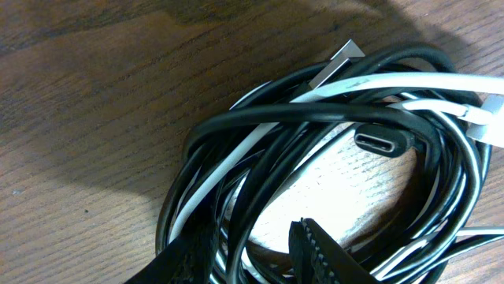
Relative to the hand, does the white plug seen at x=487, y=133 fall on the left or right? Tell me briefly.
To center on the white plug seen at x=487, y=133, the arm must translate right.
